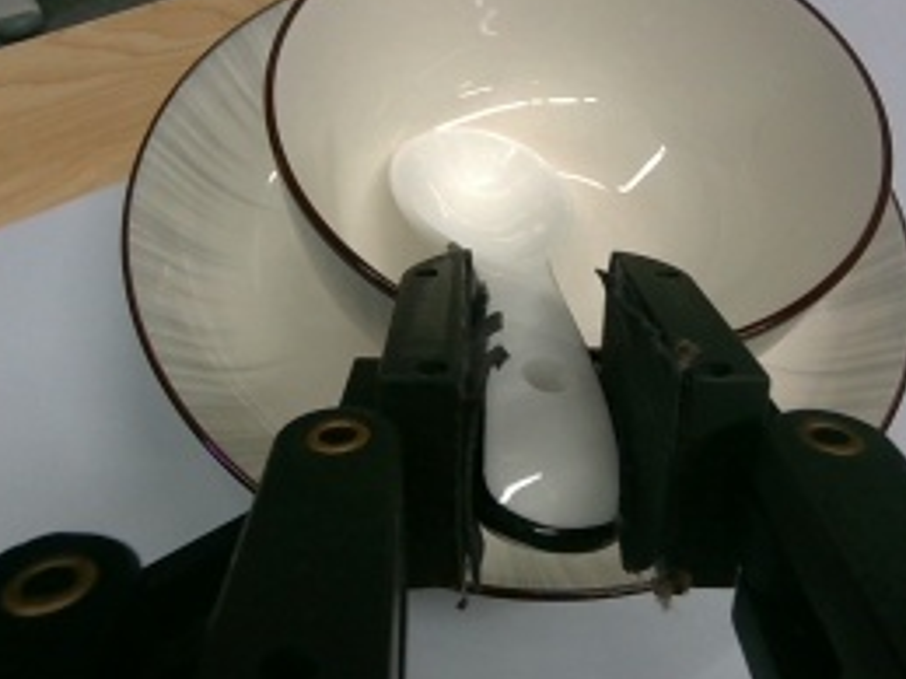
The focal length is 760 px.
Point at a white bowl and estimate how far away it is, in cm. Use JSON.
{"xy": [568, 29], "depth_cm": 17.9}
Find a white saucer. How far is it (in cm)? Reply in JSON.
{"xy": [260, 316], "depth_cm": 17.6}
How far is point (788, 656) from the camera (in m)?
0.067
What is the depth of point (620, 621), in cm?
15.8
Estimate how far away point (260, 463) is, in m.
0.140
